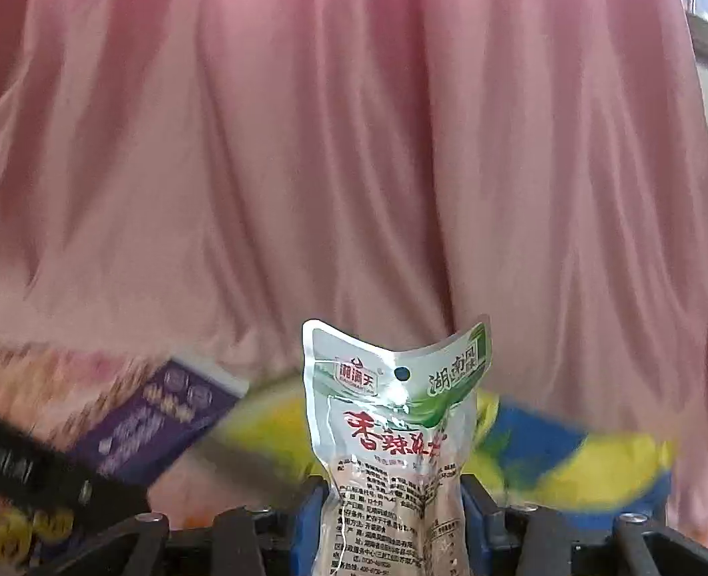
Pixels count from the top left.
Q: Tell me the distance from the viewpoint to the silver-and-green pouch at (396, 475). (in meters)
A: 0.140 meters
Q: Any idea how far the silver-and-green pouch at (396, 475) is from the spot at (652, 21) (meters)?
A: 0.548 meters
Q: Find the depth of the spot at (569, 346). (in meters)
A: 0.488 meters
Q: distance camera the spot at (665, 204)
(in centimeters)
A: 45.8 centimeters
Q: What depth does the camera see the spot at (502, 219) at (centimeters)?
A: 49.2 centimeters
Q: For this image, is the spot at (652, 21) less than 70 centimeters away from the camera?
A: yes
